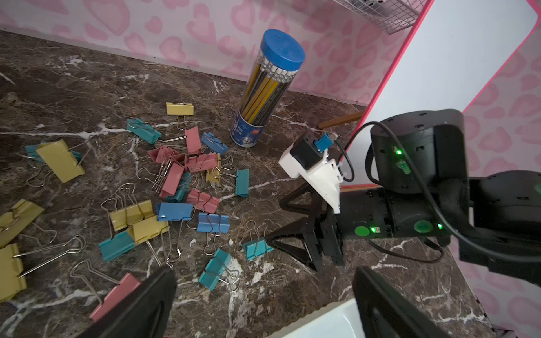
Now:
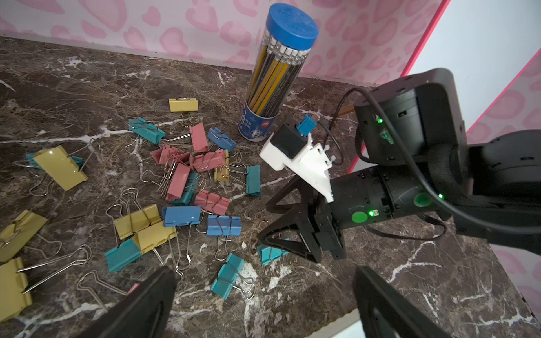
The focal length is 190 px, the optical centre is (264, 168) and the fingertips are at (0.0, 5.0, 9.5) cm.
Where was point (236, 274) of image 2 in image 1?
[223, 268]
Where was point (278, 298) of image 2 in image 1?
[260, 291]
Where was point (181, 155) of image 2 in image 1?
[177, 156]
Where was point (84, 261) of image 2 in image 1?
[78, 250]
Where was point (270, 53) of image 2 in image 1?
[262, 71]
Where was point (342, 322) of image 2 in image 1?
[315, 314]
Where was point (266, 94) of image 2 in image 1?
[257, 105]
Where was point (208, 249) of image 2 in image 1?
[197, 244]
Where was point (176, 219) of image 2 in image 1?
[168, 215]
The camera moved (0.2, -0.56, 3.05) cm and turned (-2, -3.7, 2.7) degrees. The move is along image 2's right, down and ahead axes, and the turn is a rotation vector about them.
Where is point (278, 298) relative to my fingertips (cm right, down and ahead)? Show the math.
Same point in image 1: (260, 291)
Lens distortion: small
Corrected for the turn = (260, 291) rotated by (2, 3.7, -2.7) degrees = (278, 282)
Shift in y = 282 - 298 = -16 px
Pixels from centre = 282 - 168 = 114 px
Depth = (focal length * move down - pixels from centre * move ahead) / shift = (190 * (-0.56) - 114 * 3.05) / (-16) = (-106.4 - 347.7) / (-16) = -454.1 / (-16) = 28.4 cm
Right of the camera ≈ 2.1 cm
Down from the camera ≈ 18.3 cm
From the fingertips = (right, down, depth) - fingertips = (2.1, 18.3, 28.4) - (0.0, 5.0, 9.5) = (2.1, 13.3, 18.9) cm
Between the fingers? no
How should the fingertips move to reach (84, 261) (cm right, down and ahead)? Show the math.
Same point in image 1: (78, 250)
Lens distortion: small
Corrected for the turn = (78, 250) rotated by (2, 3.7, -2.7) degrees = (107, 246)
Shift in x = 107 - 84 = 23 px
Pixels from centre = 107 - 264 = -157 px
Depth = (focal length * move right - pixels from centre * move ahead) / shift = (190 * 0.2 - (-157) * 3.05) / 23 = (38 - (-478.85)) / 23 = 516.85 / 23 = 22.5 cm
Right of the camera ≈ -21.4 cm
Down from the camera ≈ 10.4 cm
From the fingertips = (right, down, depth) - fingertips = (-21.4, 10.4, 22.5) - (0.0, 5.0, 9.5) = (-21.4, 5.4, 13.0) cm
Between the fingers? no
